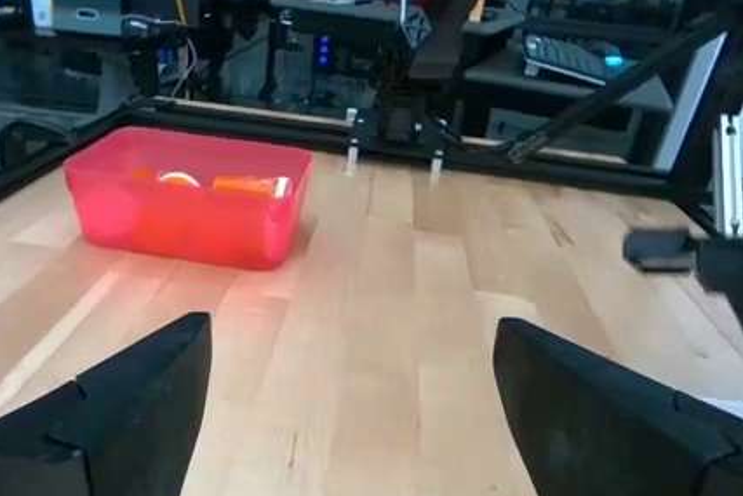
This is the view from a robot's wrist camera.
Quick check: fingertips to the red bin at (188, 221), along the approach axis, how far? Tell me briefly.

The red bin: 12.3 in.

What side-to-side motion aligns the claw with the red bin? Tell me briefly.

3.9 in to the left, roughly.

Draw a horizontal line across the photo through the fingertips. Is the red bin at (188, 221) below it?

No.

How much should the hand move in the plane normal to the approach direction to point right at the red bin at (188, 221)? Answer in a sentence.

Shift 3.9 in to the left and 2.9 in down.

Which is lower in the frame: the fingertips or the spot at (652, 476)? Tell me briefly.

The spot at (652, 476) is lower in the frame.

